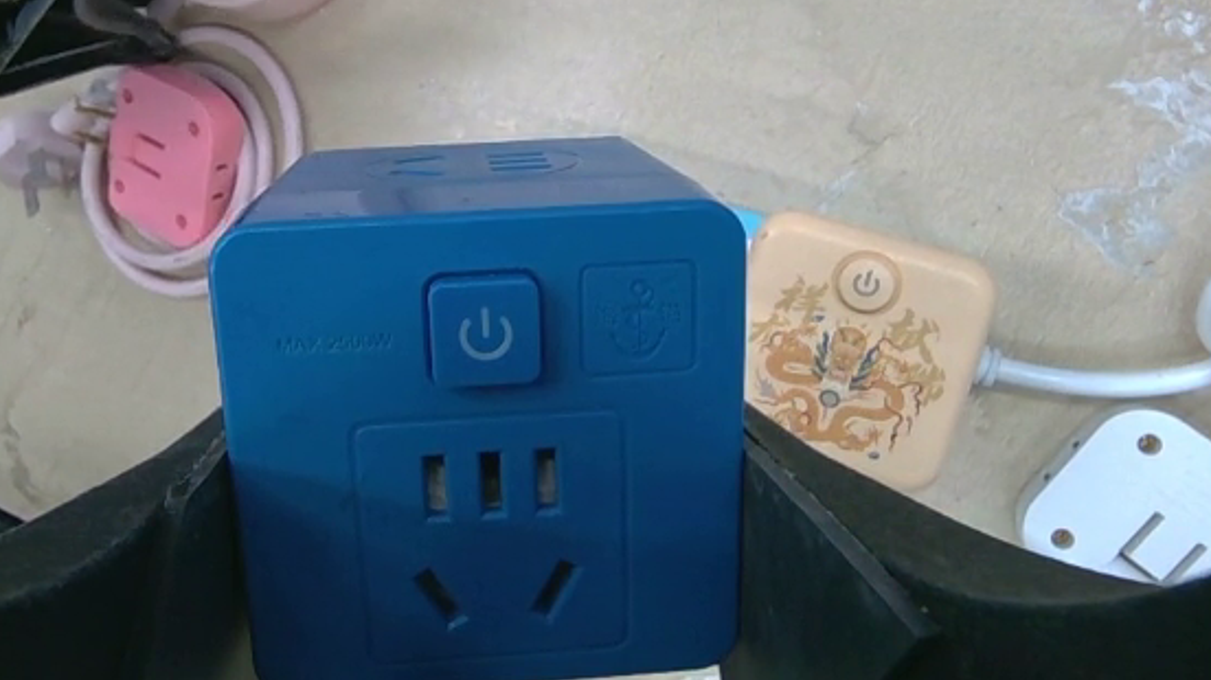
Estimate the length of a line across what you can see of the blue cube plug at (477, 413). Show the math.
True span ≈ 5.7 cm
Opposite edges: (227, 430), (739, 396)
Apparent span = sqrt((739 - 227)^2 + (430 - 396)^2) = 513 px
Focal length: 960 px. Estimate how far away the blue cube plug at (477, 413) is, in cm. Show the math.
Depth = focal length * true span / apparent span = 960 * 5.7 / 513 = 10.7 cm
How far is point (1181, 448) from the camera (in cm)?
26.2
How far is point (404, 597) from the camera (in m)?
0.109
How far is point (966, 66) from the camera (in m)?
0.294
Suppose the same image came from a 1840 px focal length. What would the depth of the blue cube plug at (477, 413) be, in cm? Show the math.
Depth = focal length * true span / apparent span = 1840 * 5.7 / 513 = 20.4 cm
